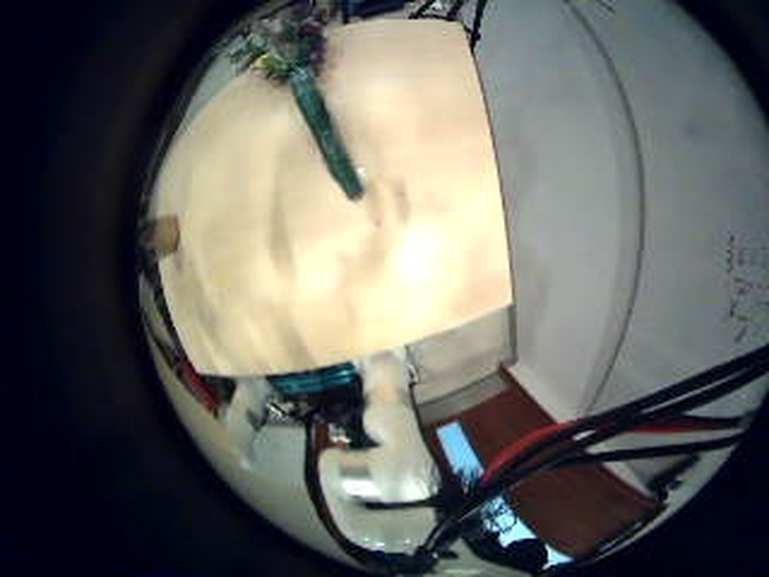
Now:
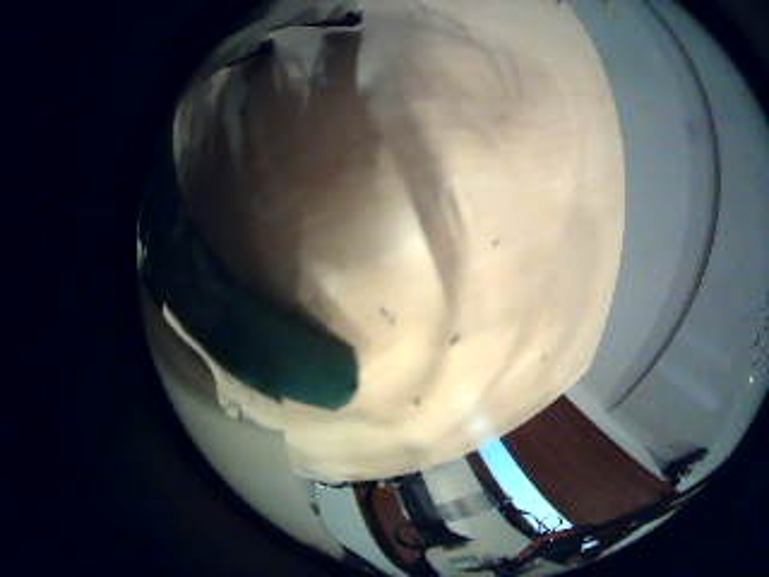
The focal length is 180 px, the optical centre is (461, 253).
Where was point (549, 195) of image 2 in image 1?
[433, 157]
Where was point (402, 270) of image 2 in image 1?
[387, 167]
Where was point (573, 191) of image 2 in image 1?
[446, 157]
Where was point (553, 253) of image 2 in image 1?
[437, 176]
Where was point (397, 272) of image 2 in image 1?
[385, 167]
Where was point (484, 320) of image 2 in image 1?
[407, 191]
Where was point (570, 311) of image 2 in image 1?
[455, 211]
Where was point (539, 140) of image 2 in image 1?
[430, 141]
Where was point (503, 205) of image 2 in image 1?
[416, 157]
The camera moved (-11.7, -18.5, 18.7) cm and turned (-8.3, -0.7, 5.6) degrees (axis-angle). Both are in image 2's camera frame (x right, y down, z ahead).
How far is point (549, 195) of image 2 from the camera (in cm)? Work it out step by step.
Same point in image 1: (433, 157)
Lens distortion: too large to triangulate
Depth by eye ≈ 9.5 cm
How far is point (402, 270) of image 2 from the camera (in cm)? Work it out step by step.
Same point in image 1: (387, 167)
Lens distortion: too large to triangulate
Depth by eye ≈ 7.4 cm
